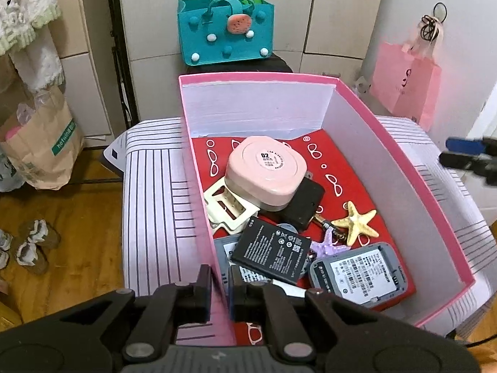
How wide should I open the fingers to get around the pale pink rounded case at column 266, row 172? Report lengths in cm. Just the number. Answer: 7
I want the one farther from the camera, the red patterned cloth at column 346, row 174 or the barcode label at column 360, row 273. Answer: red patterned cloth
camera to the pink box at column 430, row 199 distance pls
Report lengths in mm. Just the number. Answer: 188
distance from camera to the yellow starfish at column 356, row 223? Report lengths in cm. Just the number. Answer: 25
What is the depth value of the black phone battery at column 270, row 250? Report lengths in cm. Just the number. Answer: 24
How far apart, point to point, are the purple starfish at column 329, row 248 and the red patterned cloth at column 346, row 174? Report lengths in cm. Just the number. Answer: 11
